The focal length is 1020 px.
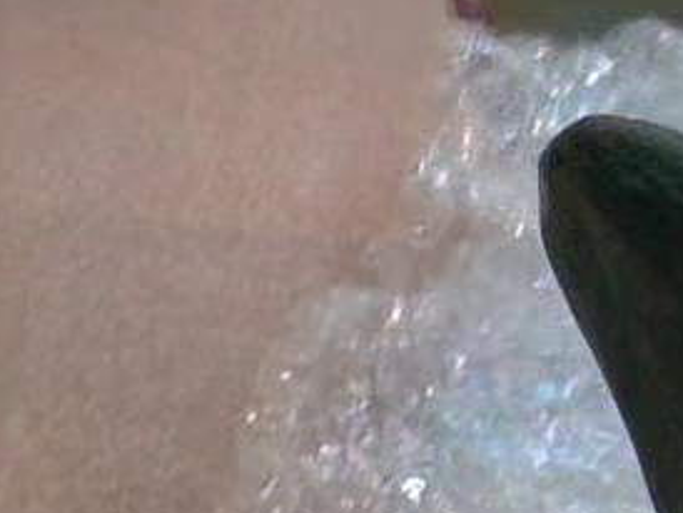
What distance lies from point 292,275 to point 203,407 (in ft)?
0.127

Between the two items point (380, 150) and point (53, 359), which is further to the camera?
point (380, 150)

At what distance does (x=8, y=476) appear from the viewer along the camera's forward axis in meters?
0.172

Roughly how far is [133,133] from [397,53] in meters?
0.081

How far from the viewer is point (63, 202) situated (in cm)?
22.1

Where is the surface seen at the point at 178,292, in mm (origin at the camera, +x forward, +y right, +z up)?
(207, -34, -7)

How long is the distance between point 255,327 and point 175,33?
110 millimetres

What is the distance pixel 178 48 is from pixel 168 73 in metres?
0.013

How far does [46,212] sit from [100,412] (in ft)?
0.183

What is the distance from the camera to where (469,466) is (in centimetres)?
15.9

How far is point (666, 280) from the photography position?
0.088 meters

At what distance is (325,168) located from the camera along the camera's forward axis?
0.791ft

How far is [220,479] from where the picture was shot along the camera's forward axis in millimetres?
175

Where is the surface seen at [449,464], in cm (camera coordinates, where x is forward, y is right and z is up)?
(16.0, 1.5, -3.1)

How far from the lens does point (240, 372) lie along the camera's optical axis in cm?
19.3

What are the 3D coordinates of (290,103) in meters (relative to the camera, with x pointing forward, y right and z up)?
(0.259, -0.014, 0.039)

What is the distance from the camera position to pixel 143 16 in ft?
0.919

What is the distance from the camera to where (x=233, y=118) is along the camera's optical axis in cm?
25.2

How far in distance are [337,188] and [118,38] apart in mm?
83
